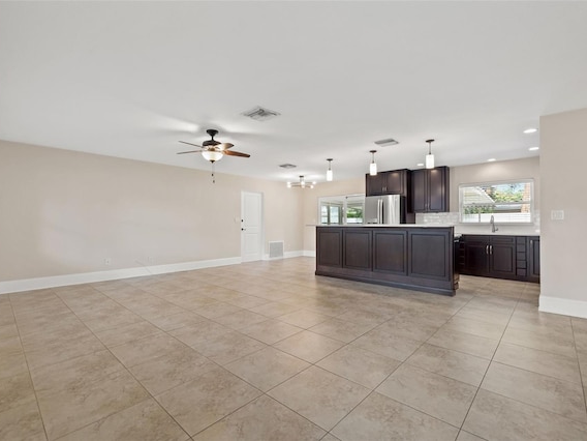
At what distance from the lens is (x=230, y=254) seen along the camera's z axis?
26.4ft

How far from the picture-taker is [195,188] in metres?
7.28

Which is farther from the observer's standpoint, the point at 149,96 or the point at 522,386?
the point at 149,96

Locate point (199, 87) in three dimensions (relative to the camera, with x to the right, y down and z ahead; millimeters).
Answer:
(-959, -1363, 2993)

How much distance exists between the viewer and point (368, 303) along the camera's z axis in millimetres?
4052

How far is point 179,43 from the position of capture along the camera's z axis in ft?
7.53

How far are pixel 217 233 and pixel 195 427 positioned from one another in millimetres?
6268

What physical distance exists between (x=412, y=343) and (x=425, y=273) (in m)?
2.27

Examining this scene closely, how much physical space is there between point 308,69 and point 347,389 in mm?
2639

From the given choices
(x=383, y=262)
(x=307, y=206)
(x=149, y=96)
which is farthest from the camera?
(x=307, y=206)

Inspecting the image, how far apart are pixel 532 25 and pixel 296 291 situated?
13.6 ft

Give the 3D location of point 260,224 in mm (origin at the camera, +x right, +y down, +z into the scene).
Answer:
(-1003, 114, 8981)

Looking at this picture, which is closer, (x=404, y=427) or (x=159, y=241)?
(x=404, y=427)

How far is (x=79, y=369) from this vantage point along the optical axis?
236cm

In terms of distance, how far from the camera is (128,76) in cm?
278

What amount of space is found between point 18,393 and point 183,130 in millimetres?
3442

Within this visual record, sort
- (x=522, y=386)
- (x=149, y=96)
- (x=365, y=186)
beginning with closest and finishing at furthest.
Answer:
(x=522, y=386) < (x=149, y=96) < (x=365, y=186)

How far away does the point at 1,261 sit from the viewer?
15.7 ft

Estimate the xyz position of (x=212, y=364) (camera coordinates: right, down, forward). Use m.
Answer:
(-0.66, 1.18, 2.39)

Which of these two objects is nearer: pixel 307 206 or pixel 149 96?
pixel 149 96

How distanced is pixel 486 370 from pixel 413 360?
21.0 inches

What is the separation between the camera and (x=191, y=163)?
6.63m

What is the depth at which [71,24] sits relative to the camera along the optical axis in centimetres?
210
